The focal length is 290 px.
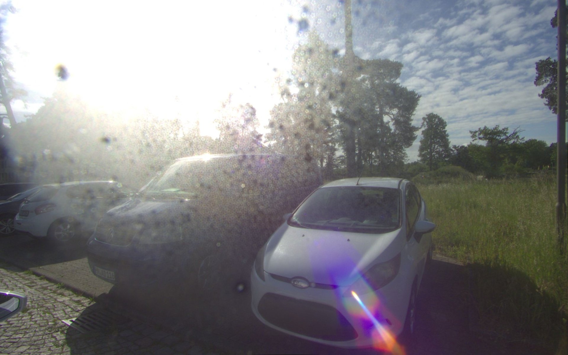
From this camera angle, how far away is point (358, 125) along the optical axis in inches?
1864

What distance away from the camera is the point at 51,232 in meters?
6.86

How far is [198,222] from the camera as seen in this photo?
3698 millimetres

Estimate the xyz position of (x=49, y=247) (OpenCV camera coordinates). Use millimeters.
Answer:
(-5533, 1455, 6832)

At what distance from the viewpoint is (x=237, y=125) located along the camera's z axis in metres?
64.3

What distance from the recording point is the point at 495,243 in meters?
4.77

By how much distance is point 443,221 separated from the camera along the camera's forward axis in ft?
25.0

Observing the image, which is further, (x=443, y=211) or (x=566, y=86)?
(x=443, y=211)

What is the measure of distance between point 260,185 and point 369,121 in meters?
41.9

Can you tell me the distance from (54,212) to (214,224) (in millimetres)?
5478

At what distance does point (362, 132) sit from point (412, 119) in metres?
10.8

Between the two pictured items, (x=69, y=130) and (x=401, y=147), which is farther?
(x=401, y=147)

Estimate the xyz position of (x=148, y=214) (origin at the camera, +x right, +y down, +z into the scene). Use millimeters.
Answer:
(-1675, 375, 3594)

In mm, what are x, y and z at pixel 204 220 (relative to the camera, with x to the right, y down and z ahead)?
(-1030, 464, 3749)

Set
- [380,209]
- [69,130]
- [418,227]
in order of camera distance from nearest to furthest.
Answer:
1. [418,227]
2. [380,209]
3. [69,130]

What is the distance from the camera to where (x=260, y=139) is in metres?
60.4

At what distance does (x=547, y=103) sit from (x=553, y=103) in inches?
43.3

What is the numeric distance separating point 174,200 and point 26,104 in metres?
42.6

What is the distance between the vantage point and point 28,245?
7.05m

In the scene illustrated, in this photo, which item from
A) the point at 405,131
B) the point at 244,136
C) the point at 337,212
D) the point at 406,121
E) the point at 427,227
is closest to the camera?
the point at 427,227

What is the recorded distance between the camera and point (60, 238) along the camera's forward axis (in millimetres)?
7006

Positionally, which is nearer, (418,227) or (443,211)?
(418,227)

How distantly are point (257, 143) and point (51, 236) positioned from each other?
180ft
